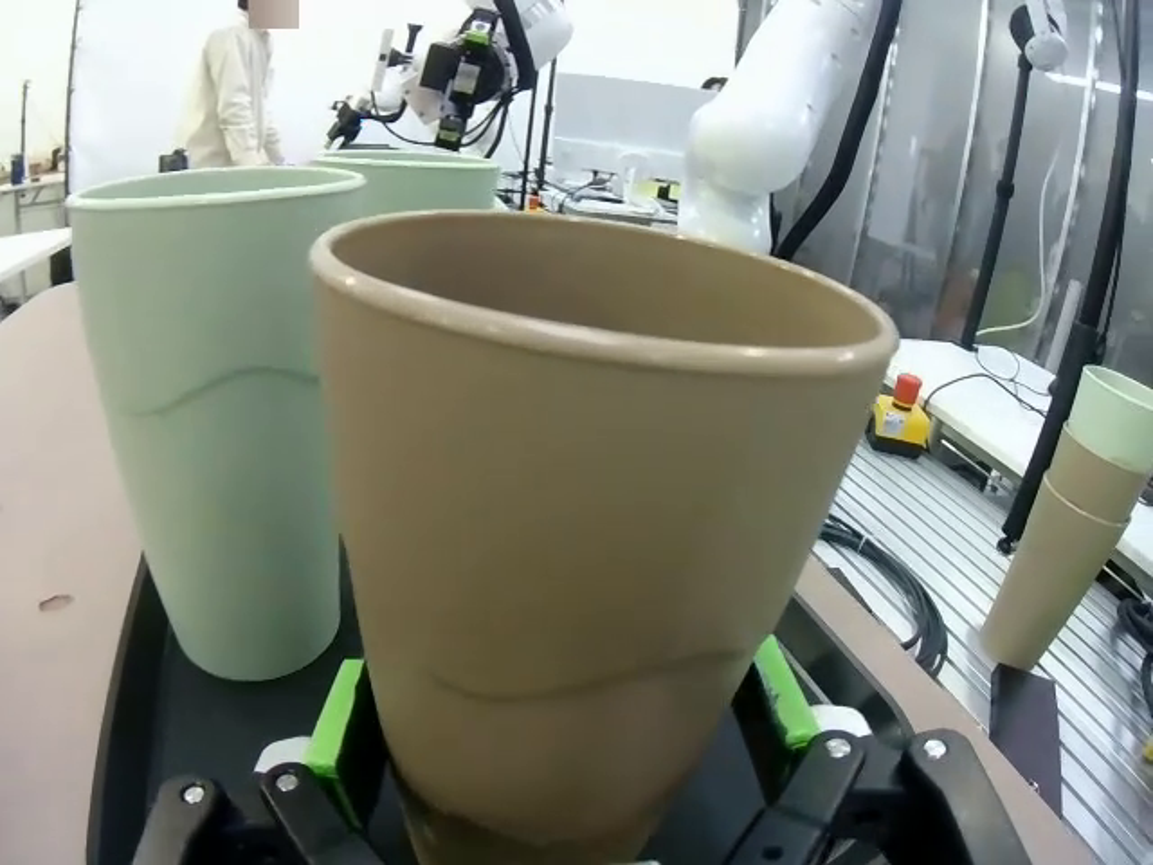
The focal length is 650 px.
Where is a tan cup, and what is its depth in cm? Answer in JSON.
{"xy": [577, 525], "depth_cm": 6.2}
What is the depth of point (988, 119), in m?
2.211
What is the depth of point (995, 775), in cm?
18.4
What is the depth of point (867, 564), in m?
0.562
